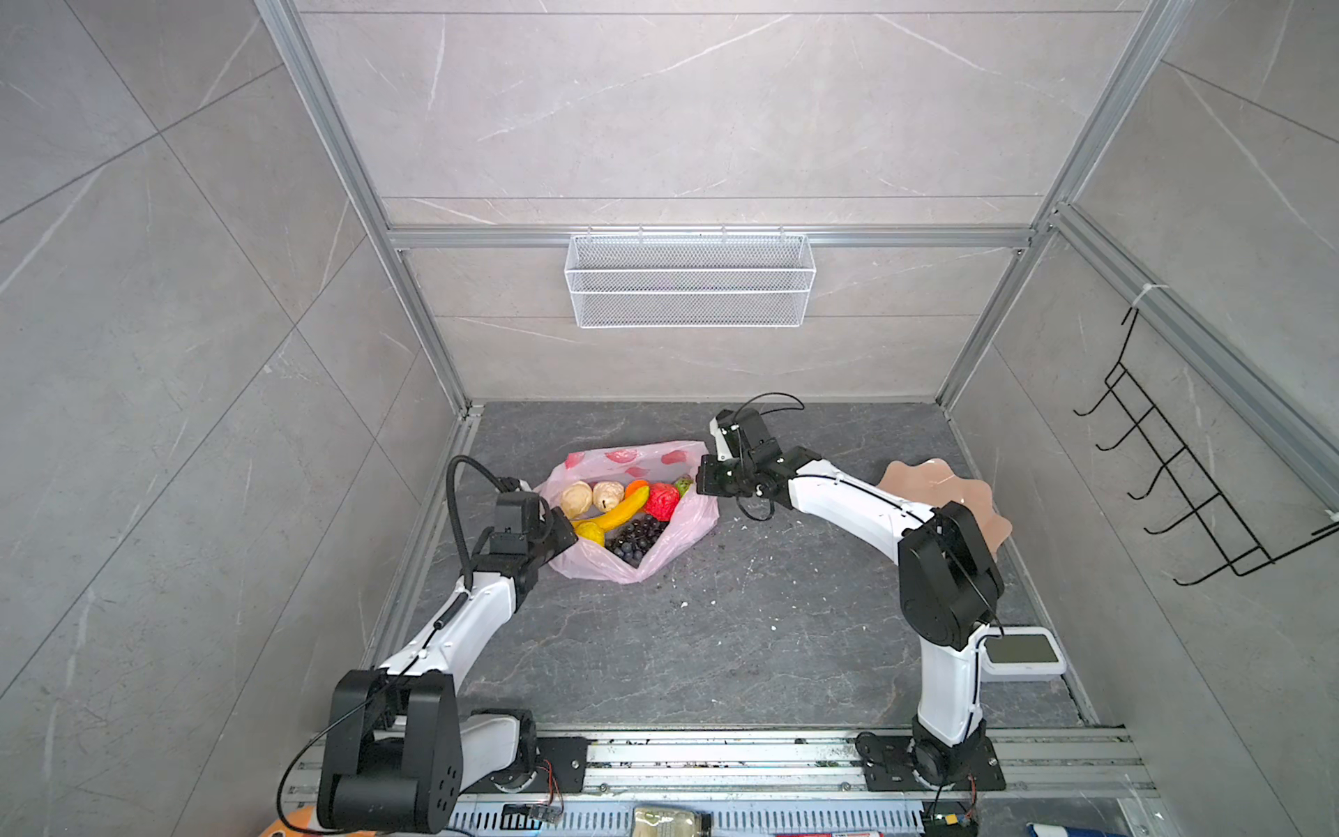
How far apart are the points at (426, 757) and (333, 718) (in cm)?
8.5
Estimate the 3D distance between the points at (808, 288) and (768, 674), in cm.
66.0
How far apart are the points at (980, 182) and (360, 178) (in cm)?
105.7
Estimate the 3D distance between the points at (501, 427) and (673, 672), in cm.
68.3
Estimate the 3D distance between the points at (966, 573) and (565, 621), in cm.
64.0
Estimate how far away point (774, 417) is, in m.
1.21
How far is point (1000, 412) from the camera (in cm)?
110.1
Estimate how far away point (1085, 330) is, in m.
0.87
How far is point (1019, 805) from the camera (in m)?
0.72
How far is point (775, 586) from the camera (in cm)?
93.7
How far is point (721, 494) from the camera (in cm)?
84.1
